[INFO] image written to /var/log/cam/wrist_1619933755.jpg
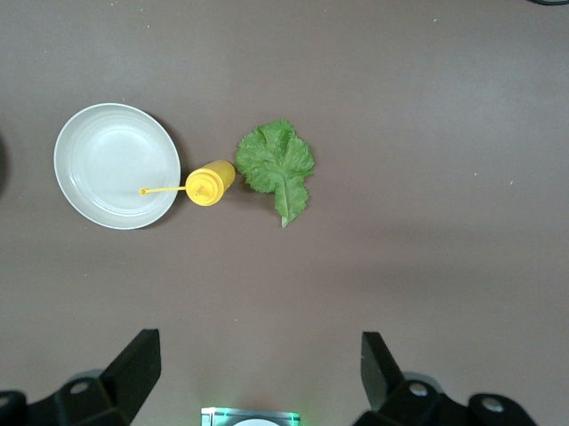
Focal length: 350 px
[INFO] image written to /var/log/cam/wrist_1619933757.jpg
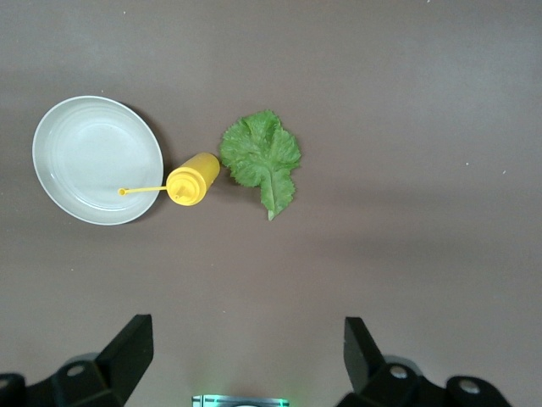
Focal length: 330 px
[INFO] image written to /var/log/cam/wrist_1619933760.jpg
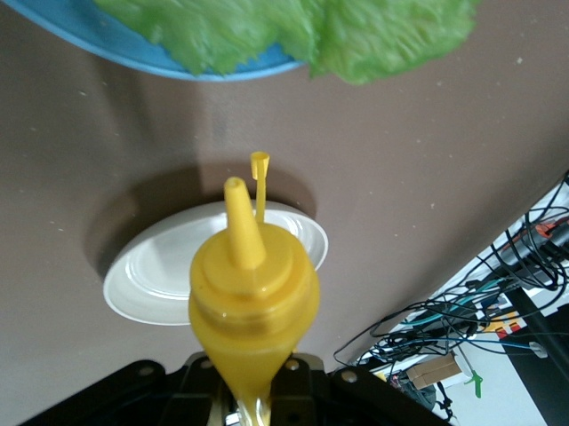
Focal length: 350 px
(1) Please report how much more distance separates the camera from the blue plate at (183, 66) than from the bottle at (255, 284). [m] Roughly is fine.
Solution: 0.05 meters
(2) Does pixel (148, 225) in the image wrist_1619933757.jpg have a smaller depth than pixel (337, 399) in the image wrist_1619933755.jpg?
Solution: yes
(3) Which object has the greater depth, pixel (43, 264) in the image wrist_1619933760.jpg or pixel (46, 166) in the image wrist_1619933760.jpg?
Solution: pixel (43, 264) in the image wrist_1619933760.jpg
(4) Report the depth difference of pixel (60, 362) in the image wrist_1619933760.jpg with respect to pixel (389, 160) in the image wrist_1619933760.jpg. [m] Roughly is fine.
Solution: 0.12 meters
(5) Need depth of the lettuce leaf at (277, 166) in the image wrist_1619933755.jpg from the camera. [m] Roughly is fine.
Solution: 0.55 meters
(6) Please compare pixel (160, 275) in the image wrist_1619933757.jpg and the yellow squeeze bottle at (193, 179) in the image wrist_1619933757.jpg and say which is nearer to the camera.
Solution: the yellow squeeze bottle at (193, 179) in the image wrist_1619933757.jpg
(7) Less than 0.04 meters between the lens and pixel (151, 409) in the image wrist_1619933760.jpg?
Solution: no
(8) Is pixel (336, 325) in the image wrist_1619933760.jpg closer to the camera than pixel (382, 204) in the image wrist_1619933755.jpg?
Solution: no
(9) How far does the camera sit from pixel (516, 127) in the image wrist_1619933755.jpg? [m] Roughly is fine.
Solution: 0.56 meters
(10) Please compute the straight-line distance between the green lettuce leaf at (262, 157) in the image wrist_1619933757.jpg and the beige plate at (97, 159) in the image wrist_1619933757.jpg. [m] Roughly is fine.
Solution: 0.26 meters
